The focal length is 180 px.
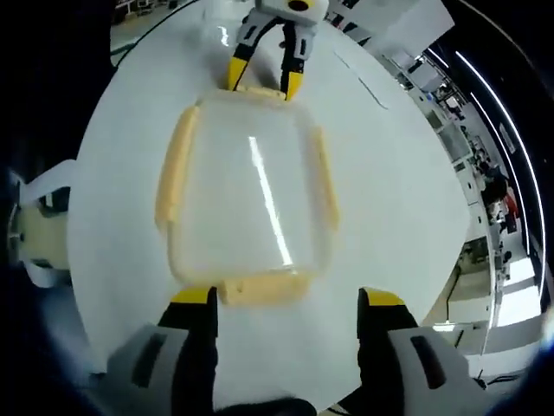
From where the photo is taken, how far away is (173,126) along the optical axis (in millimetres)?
145

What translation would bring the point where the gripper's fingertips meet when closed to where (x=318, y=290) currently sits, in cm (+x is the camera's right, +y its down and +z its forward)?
(1.8, 1.6, 2.5)

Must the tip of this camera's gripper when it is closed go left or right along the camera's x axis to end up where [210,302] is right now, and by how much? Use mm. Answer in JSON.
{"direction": "left", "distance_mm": 52}

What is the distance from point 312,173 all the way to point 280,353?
0.584 ft

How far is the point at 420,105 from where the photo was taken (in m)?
1.54

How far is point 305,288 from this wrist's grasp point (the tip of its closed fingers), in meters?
0.03

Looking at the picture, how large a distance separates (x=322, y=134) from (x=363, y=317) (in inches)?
8.01

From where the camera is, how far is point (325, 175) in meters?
0.19

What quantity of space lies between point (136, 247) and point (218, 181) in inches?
3.57

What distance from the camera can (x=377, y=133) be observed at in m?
0.30

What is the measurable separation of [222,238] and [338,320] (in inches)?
5.17

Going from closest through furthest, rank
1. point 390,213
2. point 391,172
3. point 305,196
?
point 305,196, point 390,213, point 391,172

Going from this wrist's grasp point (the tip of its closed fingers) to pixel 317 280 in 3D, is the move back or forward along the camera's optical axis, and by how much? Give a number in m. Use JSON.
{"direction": "forward", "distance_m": 0.028}

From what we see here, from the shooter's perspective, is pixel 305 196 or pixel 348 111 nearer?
pixel 305 196

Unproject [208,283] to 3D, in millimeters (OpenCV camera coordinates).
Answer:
(-59, 54, 120)

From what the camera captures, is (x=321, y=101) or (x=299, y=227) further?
(x=321, y=101)

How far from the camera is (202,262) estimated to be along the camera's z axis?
0.406 feet

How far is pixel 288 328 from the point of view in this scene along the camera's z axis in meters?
0.13

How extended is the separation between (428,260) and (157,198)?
394mm

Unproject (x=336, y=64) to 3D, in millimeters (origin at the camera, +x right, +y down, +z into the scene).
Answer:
(139, -415, 377)

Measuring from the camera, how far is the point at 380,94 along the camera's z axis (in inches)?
16.72

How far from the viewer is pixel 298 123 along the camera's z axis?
8.31 inches

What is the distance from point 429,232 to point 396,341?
325 mm

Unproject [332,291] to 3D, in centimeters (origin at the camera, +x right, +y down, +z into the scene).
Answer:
(4.3, 7.5, 15.8)

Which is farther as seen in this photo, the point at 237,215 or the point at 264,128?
the point at 264,128

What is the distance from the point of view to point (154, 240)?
113 millimetres

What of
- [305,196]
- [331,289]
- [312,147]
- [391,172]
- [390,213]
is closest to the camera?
[331,289]
